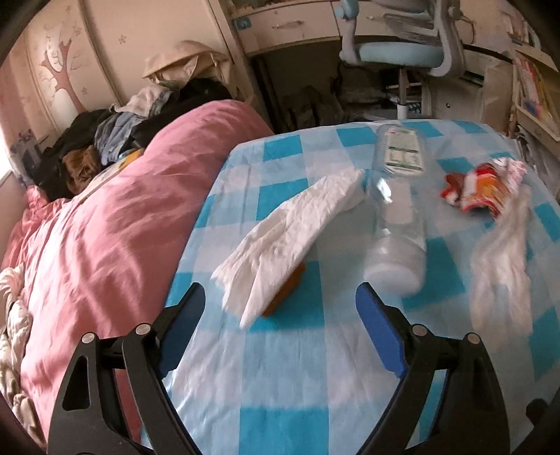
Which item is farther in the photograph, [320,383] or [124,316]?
[124,316]

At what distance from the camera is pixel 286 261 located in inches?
5.46

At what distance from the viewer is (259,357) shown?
126mm

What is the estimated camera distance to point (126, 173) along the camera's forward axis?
1.029ft

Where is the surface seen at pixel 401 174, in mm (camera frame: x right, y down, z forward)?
(87, -38, 131)

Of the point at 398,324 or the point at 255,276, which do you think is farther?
the point at 255,276

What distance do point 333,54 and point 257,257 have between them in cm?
142.2

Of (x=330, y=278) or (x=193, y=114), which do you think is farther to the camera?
(x=193, y=114)

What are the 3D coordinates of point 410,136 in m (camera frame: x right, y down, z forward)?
(0.119, -0.083, 0.157)

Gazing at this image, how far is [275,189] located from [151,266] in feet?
0.52

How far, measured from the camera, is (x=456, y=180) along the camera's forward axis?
0.512 feet

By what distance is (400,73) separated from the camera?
55.5 cm

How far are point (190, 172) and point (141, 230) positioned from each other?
122mm

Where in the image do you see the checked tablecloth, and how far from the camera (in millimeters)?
(280,385), 110 millimeters

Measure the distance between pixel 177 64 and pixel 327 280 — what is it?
87.6 cm

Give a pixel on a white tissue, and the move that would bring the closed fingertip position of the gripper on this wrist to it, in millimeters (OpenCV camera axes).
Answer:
[291,231], offset (10, -32, 30)

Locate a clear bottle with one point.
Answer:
(396,224)

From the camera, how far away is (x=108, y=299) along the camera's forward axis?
150mm

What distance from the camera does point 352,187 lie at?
0.17 meters

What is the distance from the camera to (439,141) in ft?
0.74
